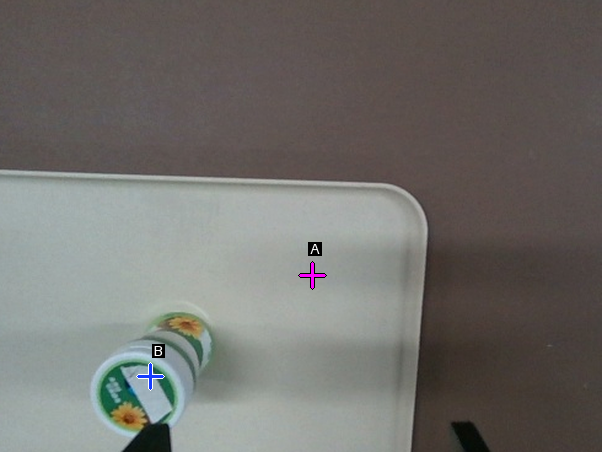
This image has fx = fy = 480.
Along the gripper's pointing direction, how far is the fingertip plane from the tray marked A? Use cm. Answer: 19.6 centimeters
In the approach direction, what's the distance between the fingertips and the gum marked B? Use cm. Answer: 10.9 centimeters
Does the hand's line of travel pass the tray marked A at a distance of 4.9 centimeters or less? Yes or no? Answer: yes
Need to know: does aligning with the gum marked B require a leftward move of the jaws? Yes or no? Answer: yes
